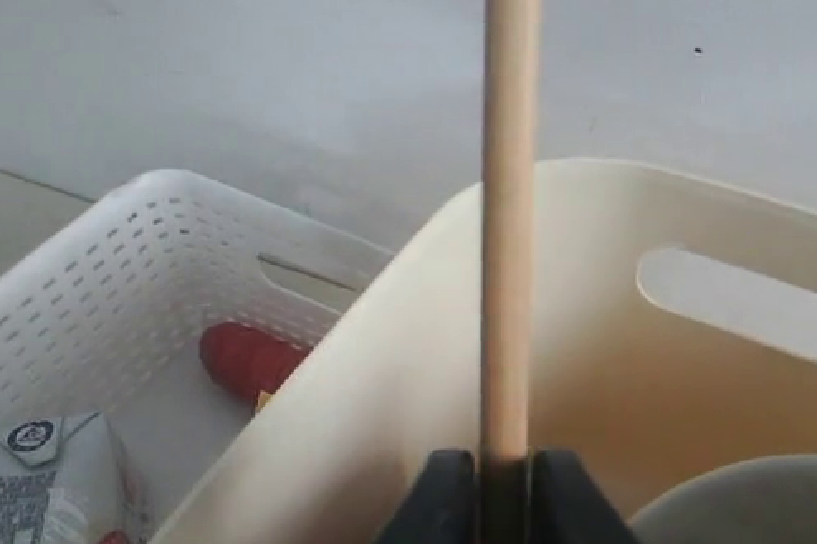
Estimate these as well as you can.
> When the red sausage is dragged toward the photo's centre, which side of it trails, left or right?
left
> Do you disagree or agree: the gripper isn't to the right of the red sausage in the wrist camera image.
disagree
